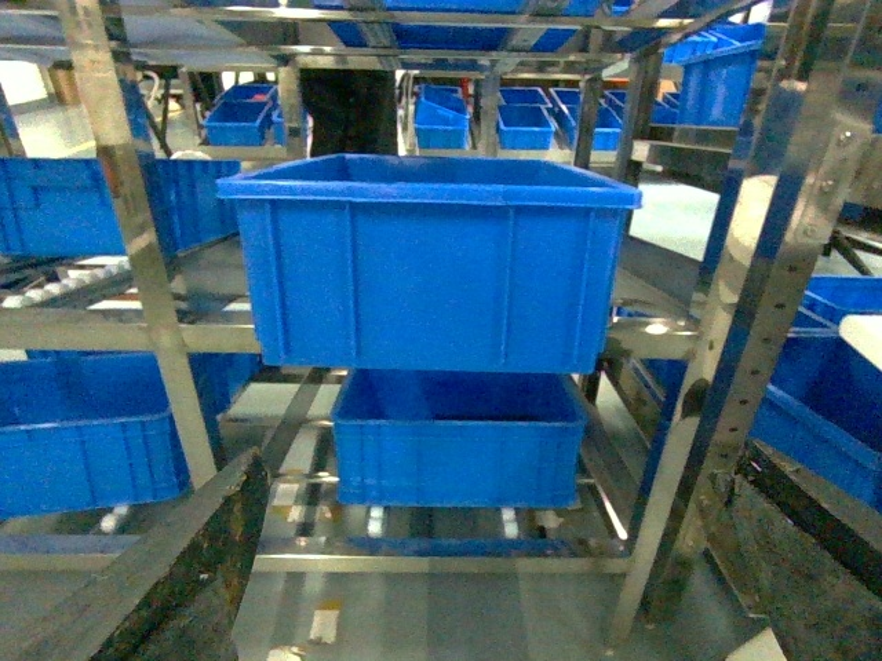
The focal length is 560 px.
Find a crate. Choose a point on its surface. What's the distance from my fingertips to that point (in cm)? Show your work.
Where the fingertips would meet: at (502, 470), depth ≈ 10.0 cm
Crate: at (427, 439), depth ≈ 92.0 cm
Forward = object depth − fingertip depth = 92.0 − 10.0 = 82.0 cm
Right of the fingertips ≈ -5.2 cm
Down from the fingertips ≈ 13.5 cm
Straight-line distance = √(forward² + right² + down²) = √(82.0² + (-5.2)² + 13.5²) = 83.3 cm
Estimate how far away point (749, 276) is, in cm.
71.1
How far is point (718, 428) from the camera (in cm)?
80.6
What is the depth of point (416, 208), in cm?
45.6
